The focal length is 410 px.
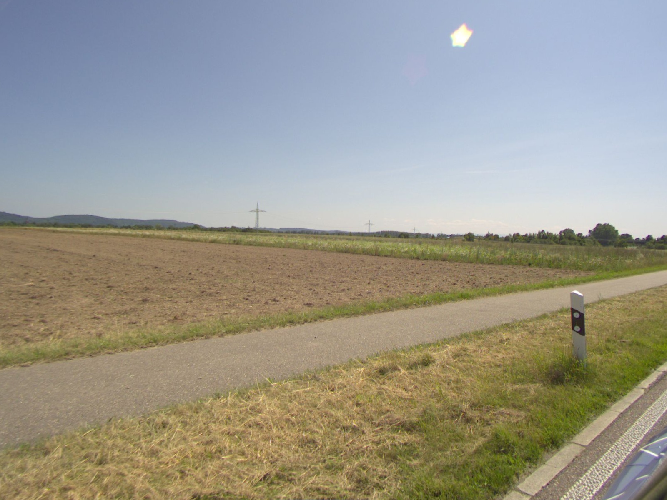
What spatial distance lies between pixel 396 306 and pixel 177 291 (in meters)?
7.39

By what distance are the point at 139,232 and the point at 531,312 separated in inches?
3053

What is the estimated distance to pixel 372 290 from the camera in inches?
625

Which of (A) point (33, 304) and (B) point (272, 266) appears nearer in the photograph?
(A) point (33, 304)

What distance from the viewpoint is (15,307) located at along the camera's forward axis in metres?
10.4

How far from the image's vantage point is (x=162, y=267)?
22660mm

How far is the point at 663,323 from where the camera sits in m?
8.10

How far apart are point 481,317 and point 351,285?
758 cm

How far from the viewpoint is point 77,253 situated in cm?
2897

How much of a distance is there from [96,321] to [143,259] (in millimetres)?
19104

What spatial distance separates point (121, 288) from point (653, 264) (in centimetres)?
4351

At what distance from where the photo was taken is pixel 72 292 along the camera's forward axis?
42.6 feet

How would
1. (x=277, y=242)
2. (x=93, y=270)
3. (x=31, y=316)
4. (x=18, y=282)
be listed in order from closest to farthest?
1. (x=31, y=316)
2. (x=18, y=282)
3. (x=93, y=270)
4. (x=277, y=242)

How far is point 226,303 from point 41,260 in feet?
61.6

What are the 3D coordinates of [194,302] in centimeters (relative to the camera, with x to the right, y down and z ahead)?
(-411, 148, 1209)

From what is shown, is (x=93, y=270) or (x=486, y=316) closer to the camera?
(x=486, y=316)

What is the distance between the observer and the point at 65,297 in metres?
12.1

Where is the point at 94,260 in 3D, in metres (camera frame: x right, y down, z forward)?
(-14.84, 0.60, 25.19)

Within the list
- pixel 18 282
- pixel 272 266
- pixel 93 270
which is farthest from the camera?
pixel 272 266

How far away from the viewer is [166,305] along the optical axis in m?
11.2

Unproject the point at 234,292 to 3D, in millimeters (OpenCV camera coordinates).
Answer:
(-3339, 1387, 13837)

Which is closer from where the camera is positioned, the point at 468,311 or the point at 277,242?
the point at 468,311

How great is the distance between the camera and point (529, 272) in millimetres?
27660
